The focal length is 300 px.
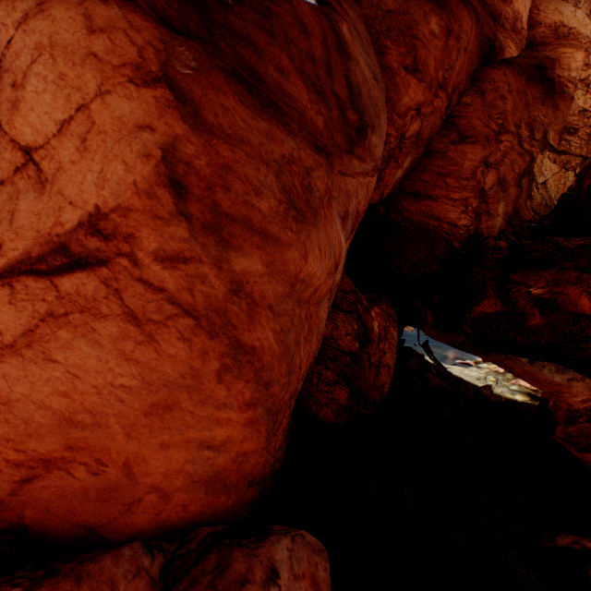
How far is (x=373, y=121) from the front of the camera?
10789 mm

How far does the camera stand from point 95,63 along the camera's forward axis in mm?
6246

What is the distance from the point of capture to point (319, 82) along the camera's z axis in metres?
8.95

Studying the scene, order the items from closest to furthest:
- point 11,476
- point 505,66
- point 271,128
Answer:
point 11,476 → point 271,128 → point 505,66

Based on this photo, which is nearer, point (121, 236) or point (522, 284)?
point (121, 236)

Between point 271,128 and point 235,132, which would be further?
point 271,128

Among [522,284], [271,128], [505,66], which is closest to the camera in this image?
[271,128]

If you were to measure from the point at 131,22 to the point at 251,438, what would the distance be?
33.2 feet

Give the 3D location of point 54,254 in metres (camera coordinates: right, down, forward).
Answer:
(-4.96, -0.85, 6.09)

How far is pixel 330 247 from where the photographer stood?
916 cm

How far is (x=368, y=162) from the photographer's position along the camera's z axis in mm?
10883

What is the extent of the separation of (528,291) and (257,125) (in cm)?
1197

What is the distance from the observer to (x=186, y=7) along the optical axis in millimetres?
7641

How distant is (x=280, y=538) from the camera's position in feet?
24.2

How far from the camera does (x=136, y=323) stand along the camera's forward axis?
20.6ft

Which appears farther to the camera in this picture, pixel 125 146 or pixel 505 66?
pixel 505 66

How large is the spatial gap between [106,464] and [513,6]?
2551 cm

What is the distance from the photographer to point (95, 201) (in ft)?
20.2

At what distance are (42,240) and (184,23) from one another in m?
6.56

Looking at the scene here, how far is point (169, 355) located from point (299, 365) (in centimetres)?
359

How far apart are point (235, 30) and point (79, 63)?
4.10 m

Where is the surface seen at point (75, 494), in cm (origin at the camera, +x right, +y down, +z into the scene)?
(-463, 419, 622)

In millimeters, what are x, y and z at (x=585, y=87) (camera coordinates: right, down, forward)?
(15955, -11440, 16234)
